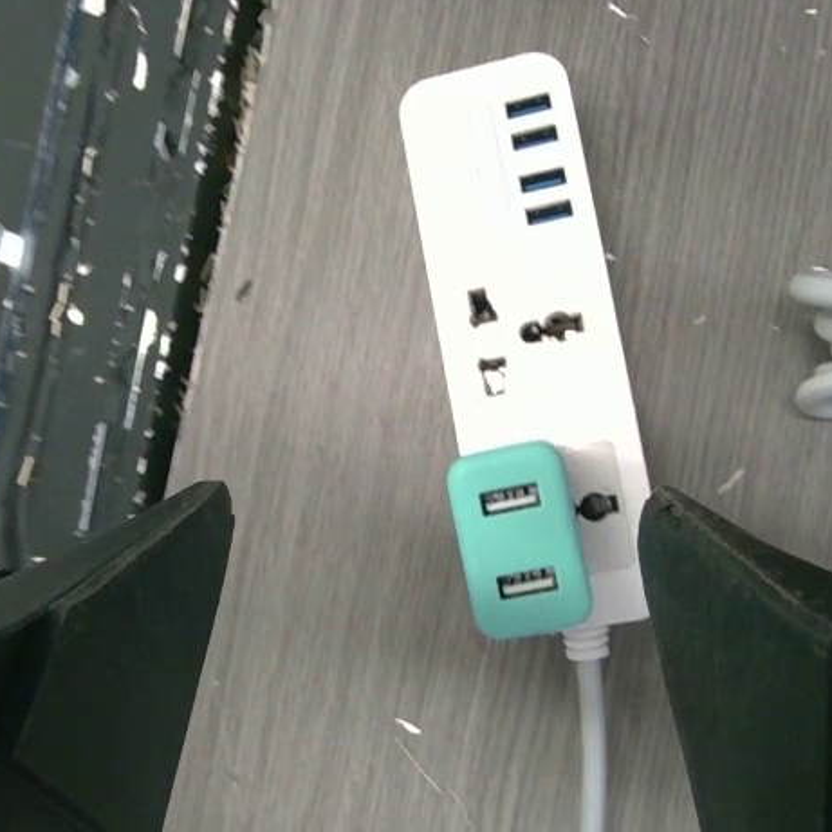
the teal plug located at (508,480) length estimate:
4.0 cm
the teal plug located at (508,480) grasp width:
2.5 cm
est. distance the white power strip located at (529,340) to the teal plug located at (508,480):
5.9 cm
